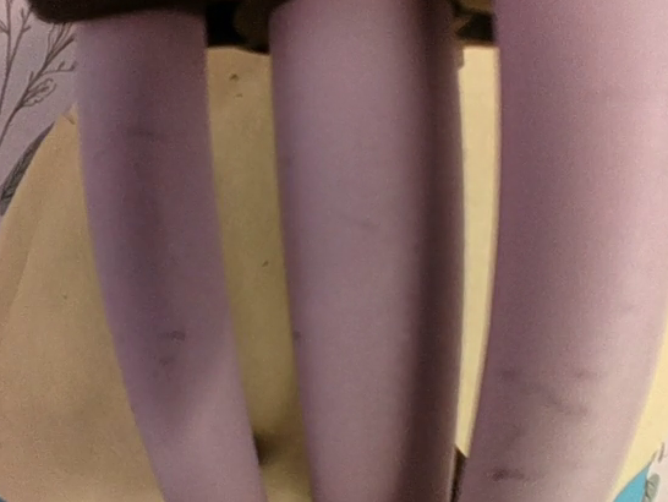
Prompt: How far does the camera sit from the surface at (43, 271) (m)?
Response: 0.09

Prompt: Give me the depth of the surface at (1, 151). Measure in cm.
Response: 9

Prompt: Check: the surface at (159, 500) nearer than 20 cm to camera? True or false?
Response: true

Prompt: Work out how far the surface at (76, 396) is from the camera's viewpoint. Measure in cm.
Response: 10

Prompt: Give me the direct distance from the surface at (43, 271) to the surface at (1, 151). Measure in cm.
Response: 4

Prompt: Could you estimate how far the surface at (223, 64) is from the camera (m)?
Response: 0.09

